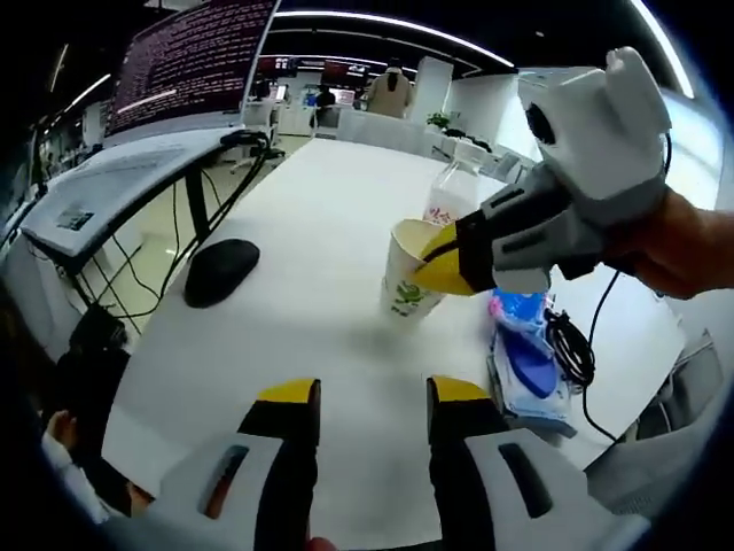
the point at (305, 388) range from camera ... 10.0 centimetres
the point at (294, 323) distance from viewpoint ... 21.4 centimetres
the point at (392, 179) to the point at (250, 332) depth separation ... 41.7 centimetres
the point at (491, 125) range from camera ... 368.2 centimetres
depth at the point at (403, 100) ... 216.4 centimetres
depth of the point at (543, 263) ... 9.8 centimetres
